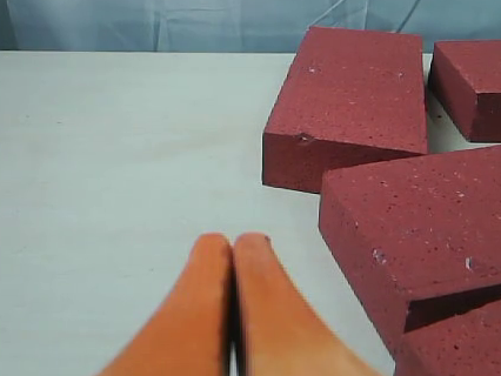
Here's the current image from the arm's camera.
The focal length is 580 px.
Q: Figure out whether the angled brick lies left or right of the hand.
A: Right.
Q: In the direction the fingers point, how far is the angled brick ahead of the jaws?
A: Approx. 36 cm.
